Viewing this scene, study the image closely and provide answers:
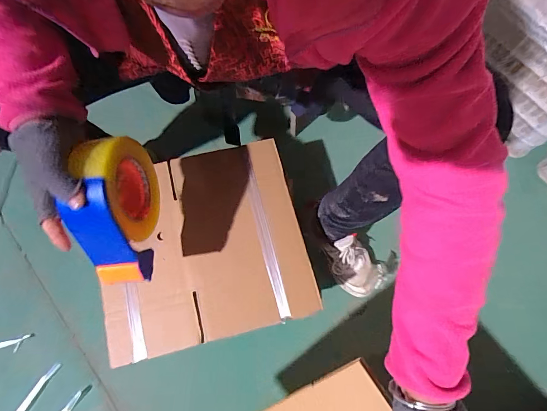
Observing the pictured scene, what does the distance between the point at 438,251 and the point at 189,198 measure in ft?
1.32

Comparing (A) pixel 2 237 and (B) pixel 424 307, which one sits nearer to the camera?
(B) pixel 424 307

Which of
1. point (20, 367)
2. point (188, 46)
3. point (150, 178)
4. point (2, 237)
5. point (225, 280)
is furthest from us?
point (2, 237)

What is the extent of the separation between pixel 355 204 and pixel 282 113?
386mm

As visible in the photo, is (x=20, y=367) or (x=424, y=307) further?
(x=20, y=367)

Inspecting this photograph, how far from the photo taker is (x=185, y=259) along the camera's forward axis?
0.54 meters

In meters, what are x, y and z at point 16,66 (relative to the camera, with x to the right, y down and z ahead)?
(-0.266, -0.143, 0.342)

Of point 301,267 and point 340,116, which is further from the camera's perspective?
point 340,116

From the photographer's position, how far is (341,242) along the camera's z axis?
65.1 cm

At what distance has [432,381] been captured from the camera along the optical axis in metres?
0.32

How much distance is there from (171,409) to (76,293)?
1.082ft

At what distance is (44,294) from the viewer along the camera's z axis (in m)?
0.73

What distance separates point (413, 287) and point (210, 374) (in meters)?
0.54

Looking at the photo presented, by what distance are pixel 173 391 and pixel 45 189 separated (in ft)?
1.75

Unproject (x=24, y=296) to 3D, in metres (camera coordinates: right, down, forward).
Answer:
(-0.547, 0.201, 0.728)

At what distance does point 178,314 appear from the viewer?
528mm

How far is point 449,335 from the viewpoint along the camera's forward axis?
32.1cm

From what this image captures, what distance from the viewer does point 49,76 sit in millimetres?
362

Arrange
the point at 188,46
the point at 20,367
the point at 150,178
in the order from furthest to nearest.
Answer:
the point at 20,367, the point at 150,178, the point at 188,46

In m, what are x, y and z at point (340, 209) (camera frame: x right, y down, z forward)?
(0.123, 0.007, 0.603)

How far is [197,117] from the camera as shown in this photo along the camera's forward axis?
0.80 m

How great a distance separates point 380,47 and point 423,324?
265 millimetres

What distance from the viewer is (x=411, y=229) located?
354 mm
